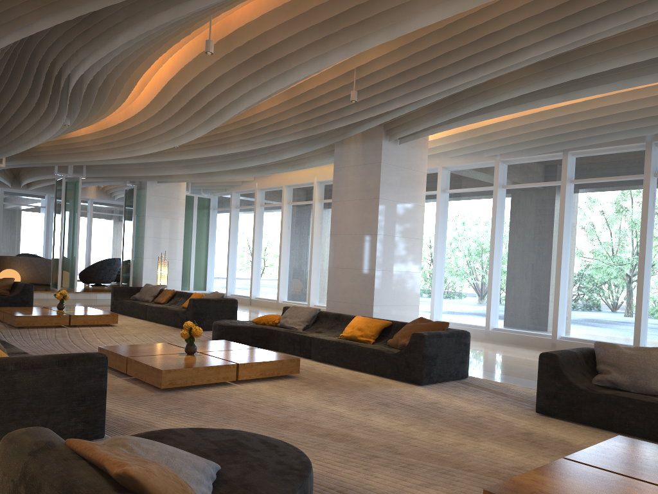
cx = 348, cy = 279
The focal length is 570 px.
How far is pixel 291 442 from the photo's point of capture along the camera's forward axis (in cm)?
396

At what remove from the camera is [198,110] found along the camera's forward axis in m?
9.88

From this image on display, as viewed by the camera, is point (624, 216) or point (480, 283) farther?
point (480, 283)

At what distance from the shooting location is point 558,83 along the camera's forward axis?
6574mm

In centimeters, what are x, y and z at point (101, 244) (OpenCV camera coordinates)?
(-1022, -148, 2354)

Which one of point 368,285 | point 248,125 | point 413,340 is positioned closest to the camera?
point 413,340

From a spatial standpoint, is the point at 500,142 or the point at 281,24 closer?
the point at 281,24

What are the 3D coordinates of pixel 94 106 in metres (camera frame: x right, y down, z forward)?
(-4.64, -3.16, 10.38)

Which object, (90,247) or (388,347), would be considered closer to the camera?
(388,347)

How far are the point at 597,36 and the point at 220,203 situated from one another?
15.1 metres

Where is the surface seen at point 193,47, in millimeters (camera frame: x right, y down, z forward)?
(-2057, -3084, 7562)

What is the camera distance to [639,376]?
4.92 meters

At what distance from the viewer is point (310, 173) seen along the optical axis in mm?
15173

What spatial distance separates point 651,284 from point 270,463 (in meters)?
8.41

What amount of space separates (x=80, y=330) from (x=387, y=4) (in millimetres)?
6977

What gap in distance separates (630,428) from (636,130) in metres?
5.84

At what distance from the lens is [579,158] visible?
10068 millimetres

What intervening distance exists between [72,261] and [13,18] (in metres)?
11.2

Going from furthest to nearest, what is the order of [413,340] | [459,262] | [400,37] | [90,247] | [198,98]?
[90,247]
[459,262]
[198,98]
[400,37]
[413,340]

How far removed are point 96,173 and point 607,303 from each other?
13.9 m

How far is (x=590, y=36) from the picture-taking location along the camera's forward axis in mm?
5394

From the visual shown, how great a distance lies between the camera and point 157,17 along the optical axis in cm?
555

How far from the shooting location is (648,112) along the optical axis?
8.22m
